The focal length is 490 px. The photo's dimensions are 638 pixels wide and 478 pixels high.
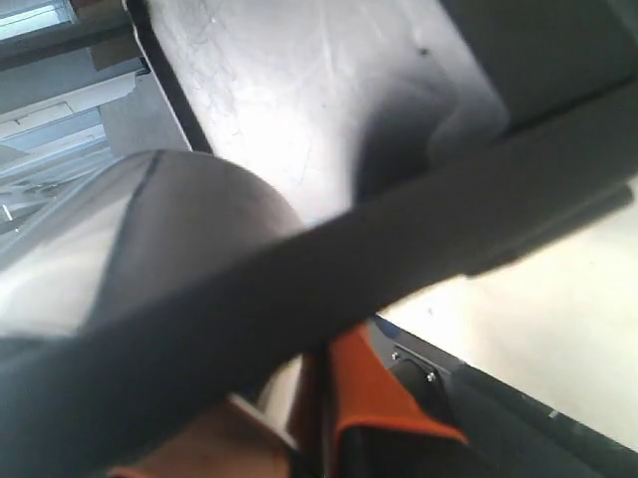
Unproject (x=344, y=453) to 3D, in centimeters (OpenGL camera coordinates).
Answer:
(0.3, -3.1, -6.4)

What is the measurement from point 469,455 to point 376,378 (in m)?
0.024

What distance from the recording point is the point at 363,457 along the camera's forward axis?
6.3 centimetres

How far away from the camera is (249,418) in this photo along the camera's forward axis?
7.3cm

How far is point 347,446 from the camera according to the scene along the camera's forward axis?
6.6 cm

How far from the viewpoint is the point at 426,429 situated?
0.232 feet

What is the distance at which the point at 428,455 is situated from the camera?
0.209 ft

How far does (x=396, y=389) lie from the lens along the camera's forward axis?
0.276ft

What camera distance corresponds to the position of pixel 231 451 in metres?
0.064

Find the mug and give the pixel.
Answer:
(129, 240)

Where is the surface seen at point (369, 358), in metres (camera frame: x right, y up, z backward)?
(0.010, -0.027, -0.093)

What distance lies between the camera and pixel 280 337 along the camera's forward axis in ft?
0.260

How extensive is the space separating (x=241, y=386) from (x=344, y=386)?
0.058 feet

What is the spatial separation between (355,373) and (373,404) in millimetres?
10
